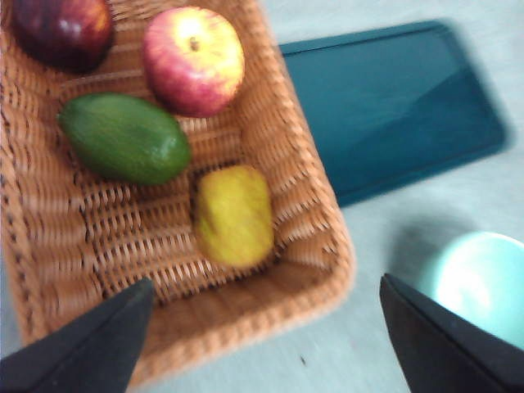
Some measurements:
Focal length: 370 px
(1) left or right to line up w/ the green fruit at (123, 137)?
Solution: left
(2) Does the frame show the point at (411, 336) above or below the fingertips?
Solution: below
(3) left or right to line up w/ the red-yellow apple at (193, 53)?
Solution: left
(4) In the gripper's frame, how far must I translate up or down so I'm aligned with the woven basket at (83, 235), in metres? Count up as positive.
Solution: -0.042
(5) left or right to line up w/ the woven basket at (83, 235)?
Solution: left
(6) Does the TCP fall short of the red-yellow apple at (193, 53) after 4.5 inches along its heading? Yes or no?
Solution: yes
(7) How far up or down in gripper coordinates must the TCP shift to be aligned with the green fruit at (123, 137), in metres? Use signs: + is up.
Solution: 0.024
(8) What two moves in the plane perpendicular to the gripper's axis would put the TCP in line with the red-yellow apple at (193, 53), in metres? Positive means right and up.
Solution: [-0.050, 0.073]
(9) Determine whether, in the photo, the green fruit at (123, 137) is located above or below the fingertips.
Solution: above
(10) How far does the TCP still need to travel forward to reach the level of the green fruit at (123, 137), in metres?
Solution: 0.128
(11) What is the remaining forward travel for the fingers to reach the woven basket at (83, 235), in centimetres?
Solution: 12.2
